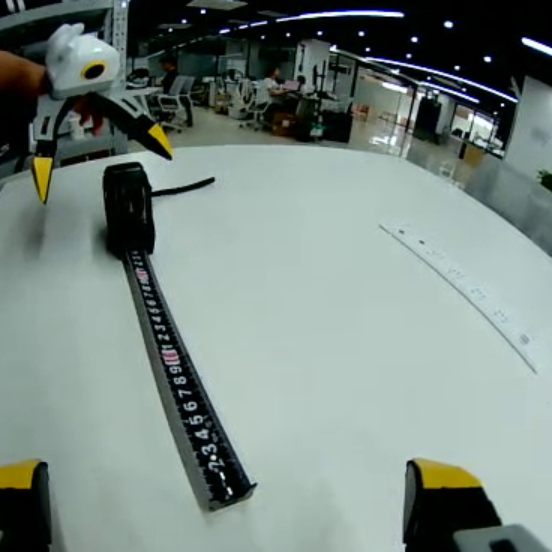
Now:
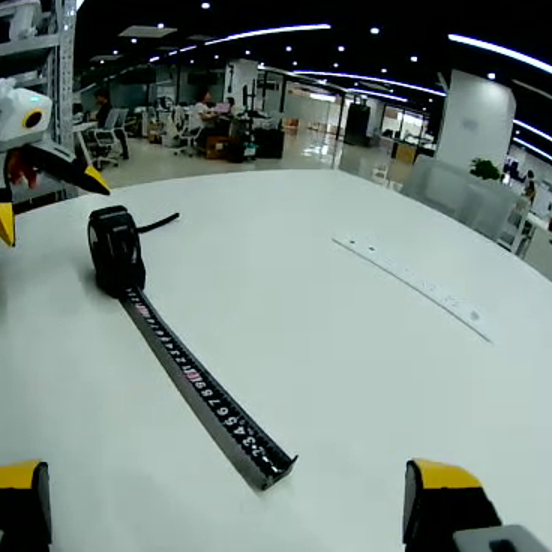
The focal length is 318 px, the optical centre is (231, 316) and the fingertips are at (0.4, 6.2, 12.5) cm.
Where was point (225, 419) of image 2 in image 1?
[190, 416]
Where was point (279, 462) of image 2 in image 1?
[237, 483]
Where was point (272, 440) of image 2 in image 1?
[235, 454]
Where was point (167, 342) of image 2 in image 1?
[155, 315]
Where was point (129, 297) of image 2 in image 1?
[132, 260]
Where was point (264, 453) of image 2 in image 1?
[223, 469]
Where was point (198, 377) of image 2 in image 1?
[177, 360]
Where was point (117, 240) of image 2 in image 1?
[125, 198]
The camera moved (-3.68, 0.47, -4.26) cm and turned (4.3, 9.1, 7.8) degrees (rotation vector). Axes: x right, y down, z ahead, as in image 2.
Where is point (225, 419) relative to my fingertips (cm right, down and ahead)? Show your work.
Same point in image 1: (190, 416)
Lens distortion: small
Without the rotation = (190, 416) rotated by (-4.3, -9.1, -7.8) degrees = (152, 455)
Shift in x = 152 - 225 = -73 px
Pixels from centre = 152 - 231 = -79 px
Depth = (focal length * move right - pixels from centre * move ahead) / shift = (318 * (-3.68) - (-79) * (-4.26)) / (-73) = (-1170.24 - 336.54) / (-73) = -1506.78 / (-73) = 20.6 cm
Right of the camera: about -0.4 cm
Down from the camera: about 7.0 cm
From the fingertips = (right, down, depth) - fingertips = (-0.4, 7.0, 20.6) - (0.4, 6.2, 12.5) = (-0.8, 0.8, 8.1) cm
Would the fingertips close on that exact spot? no
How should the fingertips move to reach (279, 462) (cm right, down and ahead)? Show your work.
Same point in image 1: (237, 483)
Lens distortion: noticeable, but triangulation still works here
Without the rotation = (237, 483) rotated by (-4.3, -9.1, -7.8) degrees = (211, 516)
Shift in x = 211 - 279 = -68 px
Pixels from centre = 211 - 231 = -20 px
Depth = (focal length * move right - pixels from centre * move ahead) / shift = (318 * (-3.68) - (-20) * (-4.26)) / (-68) = (-1170.24 - 85.2) / (-68) = -1255.44 / (-68) = 18.5 cm
Right of the camera: about 3.0 cm
Down from the camera: about 9.3 cm
From the fingertips = (right, down, depth) - fingertips = (3.0, 9.3, 18.5) - (0.4, 6.2, 12.5) = (2.6, 3.1, 6.0) cm
Would the fingertips close on that exact spot? no
